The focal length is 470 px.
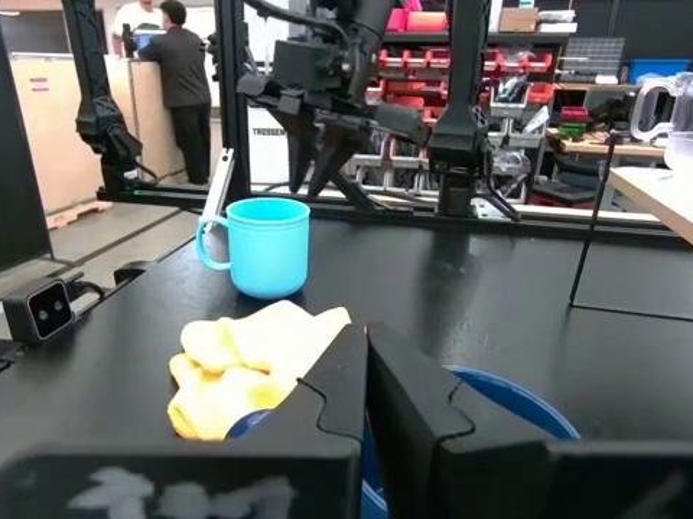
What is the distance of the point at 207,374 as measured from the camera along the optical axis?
351mm

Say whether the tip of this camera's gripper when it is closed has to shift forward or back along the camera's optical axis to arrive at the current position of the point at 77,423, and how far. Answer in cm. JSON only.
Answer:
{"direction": "forward", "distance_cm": 21.2}

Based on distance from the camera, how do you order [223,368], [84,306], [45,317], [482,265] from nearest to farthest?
[223,368], [45,317], [84,306], [482,265]

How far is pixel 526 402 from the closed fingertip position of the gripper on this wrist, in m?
0.164

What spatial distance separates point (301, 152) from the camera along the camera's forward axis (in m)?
0.460

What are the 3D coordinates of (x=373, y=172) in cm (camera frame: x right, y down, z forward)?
(14.7, -49.9, 270.2)

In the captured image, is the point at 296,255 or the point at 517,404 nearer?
the point at 517,404

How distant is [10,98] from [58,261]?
97.6 cm

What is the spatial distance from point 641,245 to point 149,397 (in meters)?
0.696

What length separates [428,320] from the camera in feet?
1.571

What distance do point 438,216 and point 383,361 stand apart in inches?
27.27

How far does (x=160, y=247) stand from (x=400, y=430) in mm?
3279

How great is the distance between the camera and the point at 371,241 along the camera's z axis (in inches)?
27.15

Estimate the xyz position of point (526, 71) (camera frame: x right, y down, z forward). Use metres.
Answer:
(0.903, -0.952, 2.418)

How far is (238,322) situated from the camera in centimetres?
38.8

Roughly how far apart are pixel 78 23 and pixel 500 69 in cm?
217.4

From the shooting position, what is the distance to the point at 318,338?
1.146 feet

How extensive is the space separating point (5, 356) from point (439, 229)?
0.586 meters

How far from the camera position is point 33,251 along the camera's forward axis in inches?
108.55

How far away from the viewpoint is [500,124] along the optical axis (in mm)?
2543

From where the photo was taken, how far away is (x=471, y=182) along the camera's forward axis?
2.404ft

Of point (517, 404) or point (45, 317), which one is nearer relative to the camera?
point (517, 404)

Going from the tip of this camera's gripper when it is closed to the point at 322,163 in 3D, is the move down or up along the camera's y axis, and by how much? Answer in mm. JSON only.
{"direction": "up", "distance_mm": 112}

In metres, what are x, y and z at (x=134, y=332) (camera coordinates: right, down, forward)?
(-0.204, 0.070, 0.436)

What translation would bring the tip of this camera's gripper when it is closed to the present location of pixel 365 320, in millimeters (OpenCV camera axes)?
(15, 43, 364)

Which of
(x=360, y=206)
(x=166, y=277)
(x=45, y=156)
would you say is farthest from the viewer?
(x=45, y=156)

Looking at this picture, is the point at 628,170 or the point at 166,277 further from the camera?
the point at 166,277
